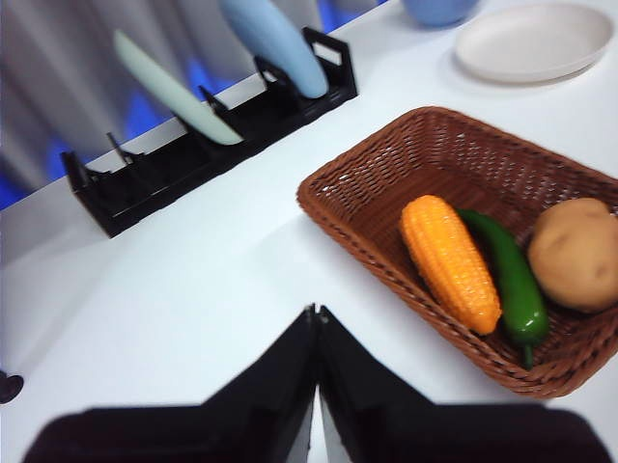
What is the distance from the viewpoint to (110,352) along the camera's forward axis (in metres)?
0.450

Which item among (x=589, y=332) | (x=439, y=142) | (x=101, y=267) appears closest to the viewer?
(x=589, y=332)

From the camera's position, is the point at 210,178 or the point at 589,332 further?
the point at 210,178

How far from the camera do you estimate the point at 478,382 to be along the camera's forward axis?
0.337 m

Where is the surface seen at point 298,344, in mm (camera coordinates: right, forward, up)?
(-4, 102, -26)

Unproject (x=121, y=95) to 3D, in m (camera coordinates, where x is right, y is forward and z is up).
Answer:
(-0.312, 0.706, 0.219)

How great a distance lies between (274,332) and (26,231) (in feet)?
1.500

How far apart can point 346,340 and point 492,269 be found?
304 mm

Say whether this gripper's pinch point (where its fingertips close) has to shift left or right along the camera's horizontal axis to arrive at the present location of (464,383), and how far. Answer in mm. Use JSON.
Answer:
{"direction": "right", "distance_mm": 114}

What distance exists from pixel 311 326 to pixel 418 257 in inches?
10.46

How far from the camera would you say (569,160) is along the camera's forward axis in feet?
1.230

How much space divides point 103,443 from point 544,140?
21.32 inches

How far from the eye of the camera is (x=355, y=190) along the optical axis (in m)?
0.471

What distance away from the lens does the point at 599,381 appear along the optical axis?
315 mm

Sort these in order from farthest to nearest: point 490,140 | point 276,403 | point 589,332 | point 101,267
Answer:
point 101,267, point 490,140, point 589,332, point 276,403

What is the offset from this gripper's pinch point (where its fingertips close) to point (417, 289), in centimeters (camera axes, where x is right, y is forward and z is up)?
(7.5, 19.0, -1.6)

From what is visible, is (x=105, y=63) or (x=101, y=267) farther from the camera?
(x=105, y=63)

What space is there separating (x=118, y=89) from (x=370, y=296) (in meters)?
0.544

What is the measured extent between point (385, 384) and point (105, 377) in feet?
1.393

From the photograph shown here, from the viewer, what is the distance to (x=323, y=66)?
2.195 ft

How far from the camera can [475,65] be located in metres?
0.611

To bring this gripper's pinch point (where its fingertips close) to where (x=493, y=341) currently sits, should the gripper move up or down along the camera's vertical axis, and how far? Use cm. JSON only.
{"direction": "down", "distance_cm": 5.8}

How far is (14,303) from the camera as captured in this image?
53.9 cm

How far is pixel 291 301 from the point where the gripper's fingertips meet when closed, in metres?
0.308

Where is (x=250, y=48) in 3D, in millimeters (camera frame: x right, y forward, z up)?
(-94, 633, 264)

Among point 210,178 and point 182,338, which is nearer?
point 182,338

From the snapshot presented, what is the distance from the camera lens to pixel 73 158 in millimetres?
593
